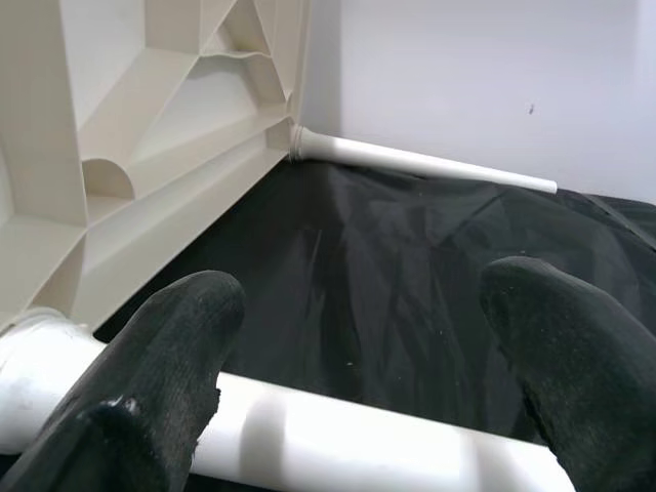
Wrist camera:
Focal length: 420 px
Q1. Figure out whether the surface at [398, 459] or the surface at [367, 381] is nearer the camera.
a: the surface at [367, 381]
b: the surface at [398, 459]
A1. b: the surface at [398, 459]

Q2. Guess how far the surface at [37, 234] is from the lens.
a: 1.5 inches
b: 3.3 inches
c: 7.0 inches
d: 0.7 inches
A2. c: 7.0 inches

Q3. Looking at this photo, what's the depth of the surface at [606, 396]?
a: 10.4 inches
b: 5.0 inches
c: 2.4 inches
d: 21.5 inches
A3. c: 2.4 inches

